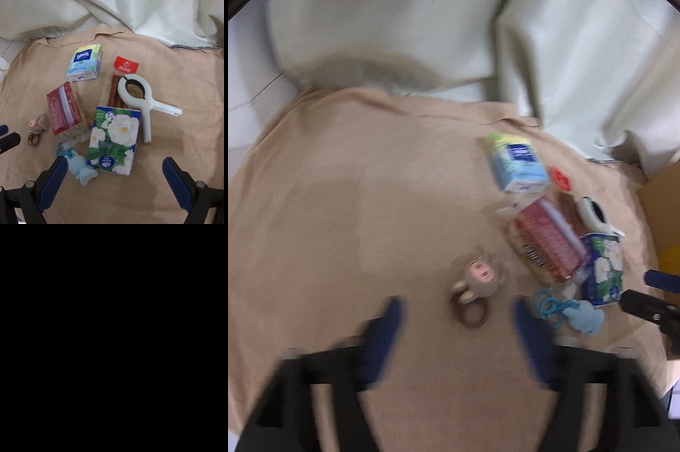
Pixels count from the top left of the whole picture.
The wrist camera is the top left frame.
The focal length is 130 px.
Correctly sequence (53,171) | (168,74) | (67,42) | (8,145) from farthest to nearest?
(67,42)
(168,74)
(8,145)
(53,171)

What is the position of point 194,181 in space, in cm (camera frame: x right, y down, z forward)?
(5.7, 4.7, 6.5)

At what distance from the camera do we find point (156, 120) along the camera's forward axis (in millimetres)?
159

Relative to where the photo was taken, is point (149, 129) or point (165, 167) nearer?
point (165, 167)

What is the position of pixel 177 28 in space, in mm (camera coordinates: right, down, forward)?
(137, -181, 200)

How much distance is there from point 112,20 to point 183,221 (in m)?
0.365

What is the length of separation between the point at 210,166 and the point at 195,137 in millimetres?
47

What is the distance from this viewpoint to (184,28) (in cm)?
19.5

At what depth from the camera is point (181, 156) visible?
0.134 metres

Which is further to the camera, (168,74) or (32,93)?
(32,93)

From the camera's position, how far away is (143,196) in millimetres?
126

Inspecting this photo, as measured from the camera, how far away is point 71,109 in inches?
5.91

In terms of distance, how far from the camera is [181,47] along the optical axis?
7.74 inches

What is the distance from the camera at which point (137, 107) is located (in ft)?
0.518

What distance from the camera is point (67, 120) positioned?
14.6 centimetres

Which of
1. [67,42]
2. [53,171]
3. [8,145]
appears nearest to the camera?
[53,171]

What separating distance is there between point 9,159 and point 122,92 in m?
0.266

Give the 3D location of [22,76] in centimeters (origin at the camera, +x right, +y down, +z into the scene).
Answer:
(-24.6, -10.5, 27.9)

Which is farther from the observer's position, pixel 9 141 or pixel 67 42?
pixel 67 42

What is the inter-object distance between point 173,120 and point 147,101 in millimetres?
43

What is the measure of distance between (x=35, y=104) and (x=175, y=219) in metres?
0.300

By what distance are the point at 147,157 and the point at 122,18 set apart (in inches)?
9.98

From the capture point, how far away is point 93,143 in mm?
138
